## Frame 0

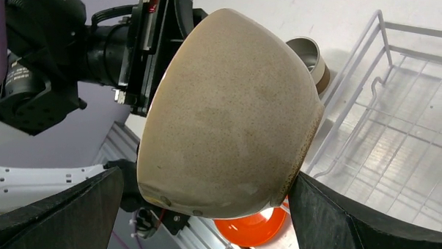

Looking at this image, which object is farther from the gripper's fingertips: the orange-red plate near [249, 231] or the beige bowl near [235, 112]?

orange-red plate

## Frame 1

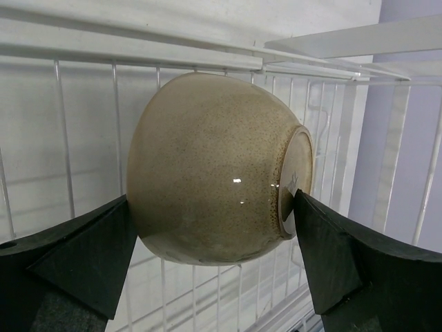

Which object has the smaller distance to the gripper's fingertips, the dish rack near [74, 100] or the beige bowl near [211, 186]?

beige bowl

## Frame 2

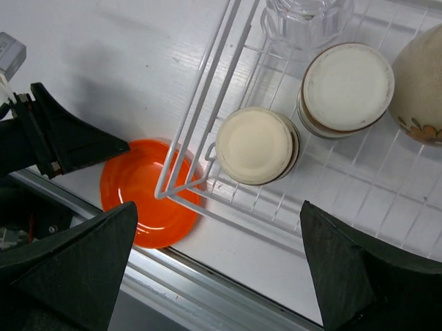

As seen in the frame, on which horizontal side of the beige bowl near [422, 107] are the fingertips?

left

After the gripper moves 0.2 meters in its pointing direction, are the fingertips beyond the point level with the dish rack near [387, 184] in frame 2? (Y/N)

Y

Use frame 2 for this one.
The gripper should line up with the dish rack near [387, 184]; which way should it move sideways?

right

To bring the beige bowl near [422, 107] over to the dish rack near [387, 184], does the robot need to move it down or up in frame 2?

down

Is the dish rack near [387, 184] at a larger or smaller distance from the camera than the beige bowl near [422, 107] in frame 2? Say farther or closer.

farther

